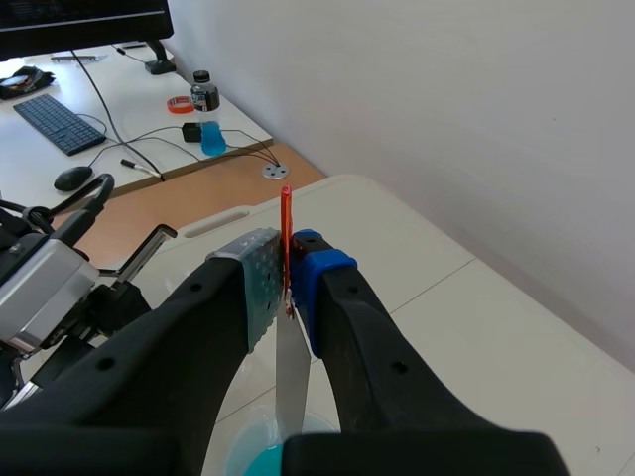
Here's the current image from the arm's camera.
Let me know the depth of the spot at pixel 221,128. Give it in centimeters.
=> Approximately 119.1 cm
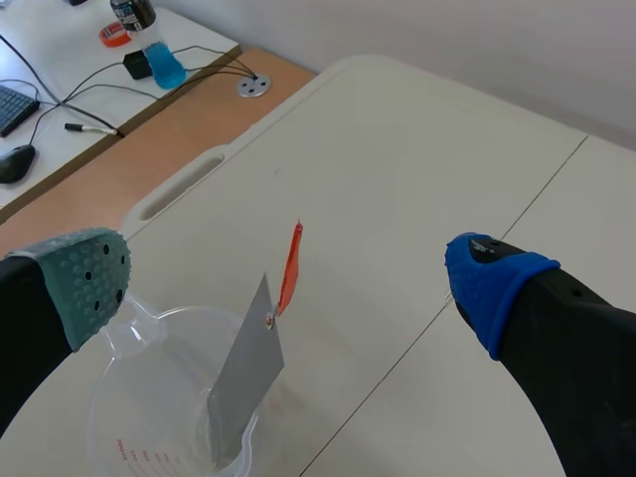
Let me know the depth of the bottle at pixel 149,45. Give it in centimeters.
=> Approximately 80.8 cm
